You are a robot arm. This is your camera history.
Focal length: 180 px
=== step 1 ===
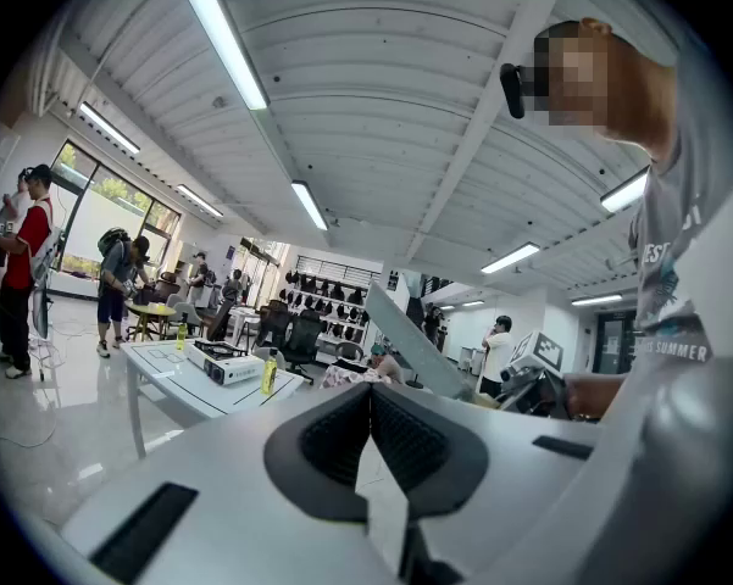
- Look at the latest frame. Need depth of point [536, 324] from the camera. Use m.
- 3.20 meters
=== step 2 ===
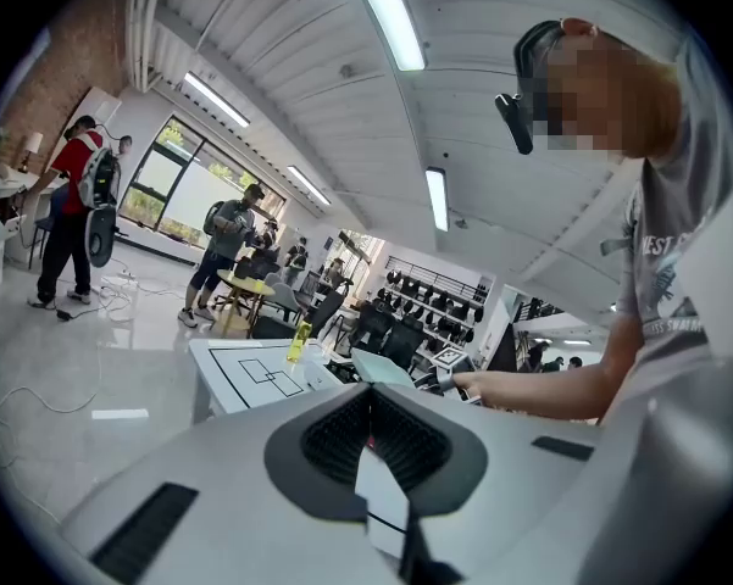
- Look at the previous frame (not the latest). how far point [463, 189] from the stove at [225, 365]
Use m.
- 2.66 meters
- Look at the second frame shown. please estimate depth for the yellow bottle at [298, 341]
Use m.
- 0.59 meters
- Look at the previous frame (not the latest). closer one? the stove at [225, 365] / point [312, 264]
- the stove at [225, 365]
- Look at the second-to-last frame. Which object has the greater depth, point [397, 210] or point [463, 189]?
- point [397, 210]
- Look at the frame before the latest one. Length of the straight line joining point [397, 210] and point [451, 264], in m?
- 2.10 meters
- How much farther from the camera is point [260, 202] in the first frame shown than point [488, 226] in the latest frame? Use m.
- 0.70 meters
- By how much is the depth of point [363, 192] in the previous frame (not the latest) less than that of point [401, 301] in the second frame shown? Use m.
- 1.13 meters
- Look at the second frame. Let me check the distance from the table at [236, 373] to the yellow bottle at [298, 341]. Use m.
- 0.23 meters
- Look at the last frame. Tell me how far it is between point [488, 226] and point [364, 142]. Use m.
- 2.20 meters
